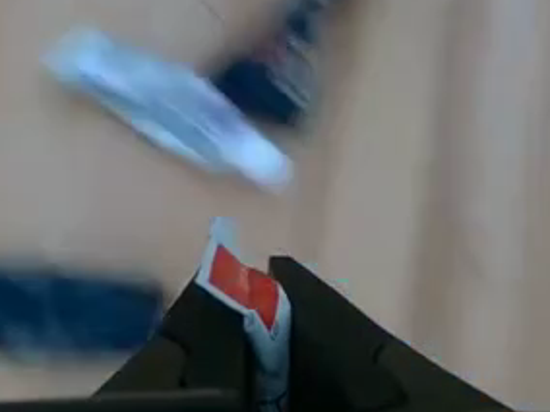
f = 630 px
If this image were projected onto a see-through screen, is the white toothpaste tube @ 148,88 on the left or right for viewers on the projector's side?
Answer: left
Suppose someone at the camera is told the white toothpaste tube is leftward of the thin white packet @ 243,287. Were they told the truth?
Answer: yes
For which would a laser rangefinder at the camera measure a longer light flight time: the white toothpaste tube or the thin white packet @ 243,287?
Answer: the white toothpaste tube
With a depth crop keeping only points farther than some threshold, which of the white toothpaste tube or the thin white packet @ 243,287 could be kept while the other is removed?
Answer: the white toothpaste tube
